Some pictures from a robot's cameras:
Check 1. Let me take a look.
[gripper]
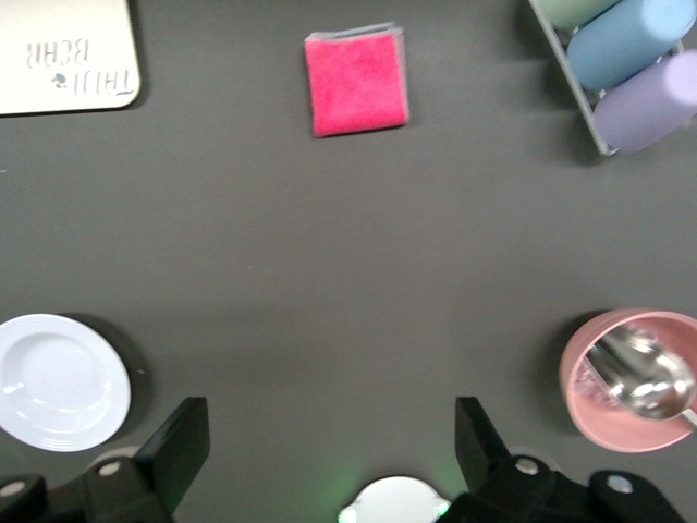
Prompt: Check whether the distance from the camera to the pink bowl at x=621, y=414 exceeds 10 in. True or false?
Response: true

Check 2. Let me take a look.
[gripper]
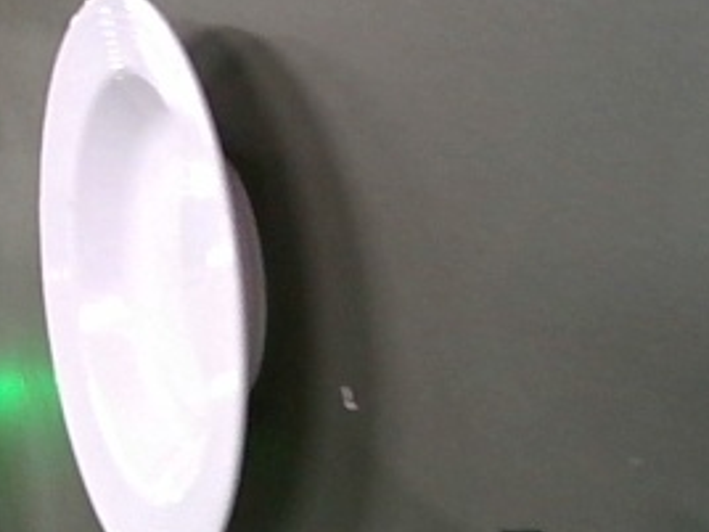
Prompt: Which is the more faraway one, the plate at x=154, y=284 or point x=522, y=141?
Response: the plate at x=154, y=284

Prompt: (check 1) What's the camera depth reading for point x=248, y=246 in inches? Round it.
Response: 23 in

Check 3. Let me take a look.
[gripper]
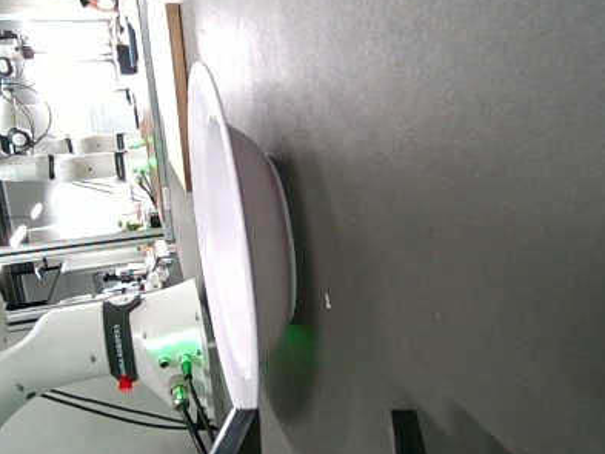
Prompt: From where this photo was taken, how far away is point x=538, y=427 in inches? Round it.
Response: 5 in

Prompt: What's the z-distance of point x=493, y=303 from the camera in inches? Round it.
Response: 6 in

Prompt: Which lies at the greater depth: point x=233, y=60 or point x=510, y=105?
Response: point x=233, y=60

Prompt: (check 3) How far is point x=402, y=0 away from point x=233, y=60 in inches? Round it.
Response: 11 in

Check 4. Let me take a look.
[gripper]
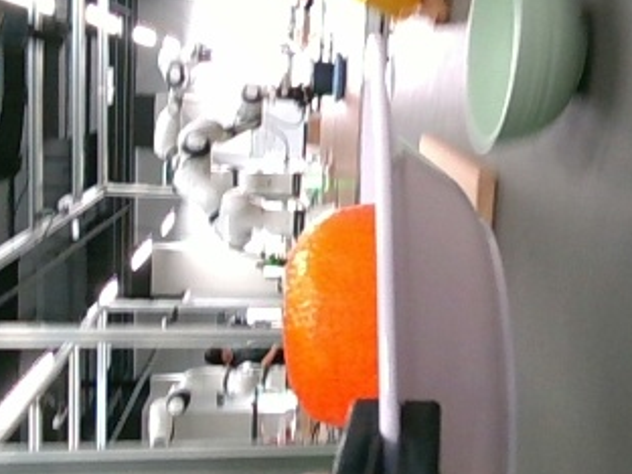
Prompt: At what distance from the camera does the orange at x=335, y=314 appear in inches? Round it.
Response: 9 in

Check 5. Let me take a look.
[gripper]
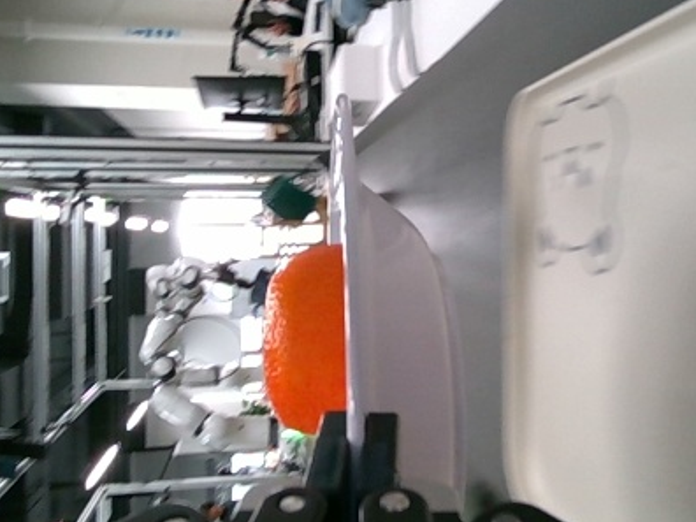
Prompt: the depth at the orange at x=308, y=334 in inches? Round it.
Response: 8 in

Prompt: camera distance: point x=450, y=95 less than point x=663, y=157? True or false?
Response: false

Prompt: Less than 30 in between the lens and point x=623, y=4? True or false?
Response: true

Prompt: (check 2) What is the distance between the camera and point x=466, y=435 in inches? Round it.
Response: 10 in

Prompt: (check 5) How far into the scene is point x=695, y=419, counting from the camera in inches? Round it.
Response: 11 in

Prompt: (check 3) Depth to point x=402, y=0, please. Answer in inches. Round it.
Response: 7 in

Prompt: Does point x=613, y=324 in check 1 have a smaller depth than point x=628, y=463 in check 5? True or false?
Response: false

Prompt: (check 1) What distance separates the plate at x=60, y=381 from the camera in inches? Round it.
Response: 25 in

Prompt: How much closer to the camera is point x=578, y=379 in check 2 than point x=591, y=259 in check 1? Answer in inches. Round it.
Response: 14 in

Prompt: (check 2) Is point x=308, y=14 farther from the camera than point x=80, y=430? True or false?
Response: false

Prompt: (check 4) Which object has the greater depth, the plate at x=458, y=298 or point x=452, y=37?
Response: point x=452, y=37

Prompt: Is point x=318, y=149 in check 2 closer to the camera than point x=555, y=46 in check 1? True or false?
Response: true

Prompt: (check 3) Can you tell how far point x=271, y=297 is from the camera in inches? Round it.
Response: 12 in

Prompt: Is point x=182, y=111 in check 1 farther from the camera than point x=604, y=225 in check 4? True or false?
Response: true

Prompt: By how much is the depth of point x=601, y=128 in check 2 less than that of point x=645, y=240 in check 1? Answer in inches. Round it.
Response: 15 in

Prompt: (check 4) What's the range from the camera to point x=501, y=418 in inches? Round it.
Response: 7 in

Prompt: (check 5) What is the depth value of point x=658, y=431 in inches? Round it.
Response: 12 in

